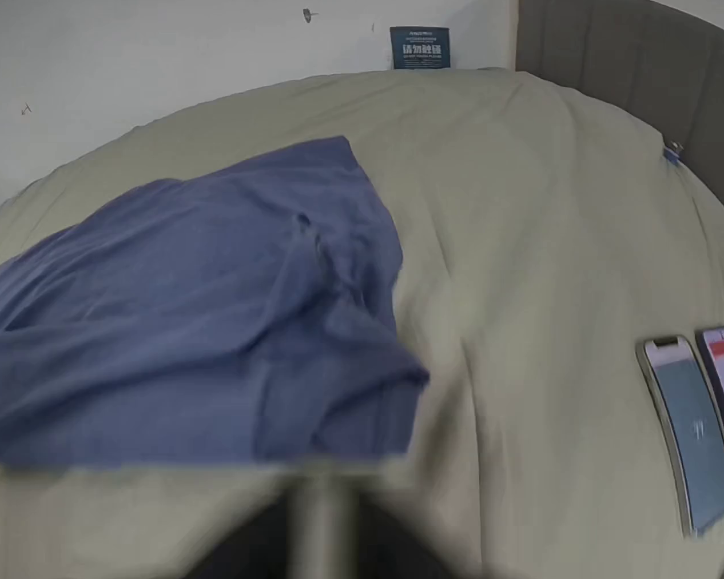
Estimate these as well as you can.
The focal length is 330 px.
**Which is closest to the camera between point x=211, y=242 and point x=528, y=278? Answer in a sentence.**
Looking at point x=211, y=242 and point x=528, y=278, the camera sits closer to point x=528, y=278.

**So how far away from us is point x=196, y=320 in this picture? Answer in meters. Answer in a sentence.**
The depth of point x=196, y=320 is 0.201 meters.

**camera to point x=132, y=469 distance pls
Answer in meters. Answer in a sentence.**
Seen from the camera, point x=132, y=469 lies at a depth of 0.137 meters.

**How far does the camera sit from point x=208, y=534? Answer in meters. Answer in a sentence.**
The distance between the camera and point x=208, y=534 comes out to 0.118 meters.

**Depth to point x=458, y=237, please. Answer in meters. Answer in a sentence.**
The z-distance from the camera to point x=458, y=237 is 0.249 meters.

